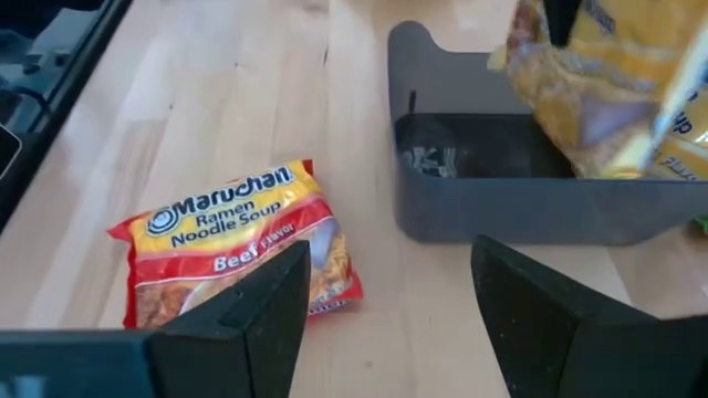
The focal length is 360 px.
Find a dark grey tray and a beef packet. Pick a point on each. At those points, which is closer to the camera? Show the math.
Dark grey tray: pixel (520, 189), depth ≈ 18.5 cm
Beef packet: pixel (239, 249), depth ≈ 20.6 cm
Comparison: 18.5 < 20.6
Closer: dark grey tray
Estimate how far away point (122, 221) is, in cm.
25.3
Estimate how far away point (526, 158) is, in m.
0.279
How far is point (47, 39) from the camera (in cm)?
107.2
